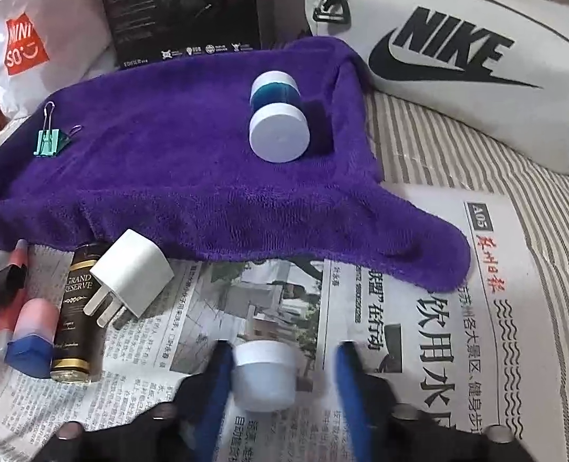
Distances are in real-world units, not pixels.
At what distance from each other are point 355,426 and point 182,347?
0.08m

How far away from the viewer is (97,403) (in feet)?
0.36

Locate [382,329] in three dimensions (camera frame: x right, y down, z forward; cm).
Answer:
(4.1, 4.1, 12.8)

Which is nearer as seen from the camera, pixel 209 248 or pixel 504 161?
pixel 209 248

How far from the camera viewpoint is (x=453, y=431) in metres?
0.06

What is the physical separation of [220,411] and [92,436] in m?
0.04

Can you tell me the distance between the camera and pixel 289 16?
385 millimetres

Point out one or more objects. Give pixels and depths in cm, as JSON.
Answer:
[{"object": "Grand Reserve bottle", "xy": [76, 310], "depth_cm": 13.0}, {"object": "small white jar", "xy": [266, 376], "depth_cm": 9.9}, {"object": "white charger plug", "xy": [132, 273], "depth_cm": 12.7}, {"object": "newspaper", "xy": [436, 331], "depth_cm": 12.4}, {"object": "Nike bag", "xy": [463, 42], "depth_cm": 19.2}]

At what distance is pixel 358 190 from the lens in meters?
0.13

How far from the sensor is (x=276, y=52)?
10.56 inches

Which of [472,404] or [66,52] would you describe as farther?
[66,52]

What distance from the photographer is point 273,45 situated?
0.40 m

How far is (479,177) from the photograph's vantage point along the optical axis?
0.643 ft

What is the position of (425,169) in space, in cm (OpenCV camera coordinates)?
(9.4, -4.3, 20.0)

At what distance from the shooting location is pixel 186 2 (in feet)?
1.02

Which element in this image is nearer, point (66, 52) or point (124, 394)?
point (124, 394)

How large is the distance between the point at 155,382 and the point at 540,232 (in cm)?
23.4

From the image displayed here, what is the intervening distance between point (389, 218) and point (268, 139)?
95 mm
